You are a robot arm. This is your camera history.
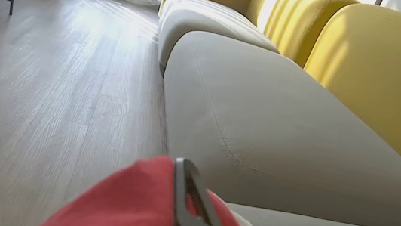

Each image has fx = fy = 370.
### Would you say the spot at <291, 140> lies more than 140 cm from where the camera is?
No.

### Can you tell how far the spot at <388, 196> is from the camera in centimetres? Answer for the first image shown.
79.6

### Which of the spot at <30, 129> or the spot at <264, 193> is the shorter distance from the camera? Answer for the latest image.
spot at <264, 193>

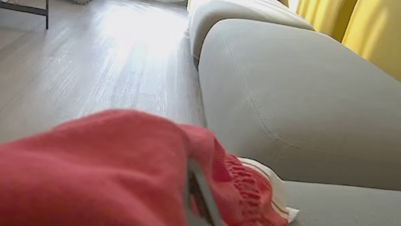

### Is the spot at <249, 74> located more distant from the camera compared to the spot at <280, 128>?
Yes.

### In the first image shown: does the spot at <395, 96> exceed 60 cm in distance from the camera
Yes.

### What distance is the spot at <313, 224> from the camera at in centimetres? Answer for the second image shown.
47.0

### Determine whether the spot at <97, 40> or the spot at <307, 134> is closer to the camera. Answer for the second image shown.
spot at <307, 134>

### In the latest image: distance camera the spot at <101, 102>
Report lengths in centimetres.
151.4

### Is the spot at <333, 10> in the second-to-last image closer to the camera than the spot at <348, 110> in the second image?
No.

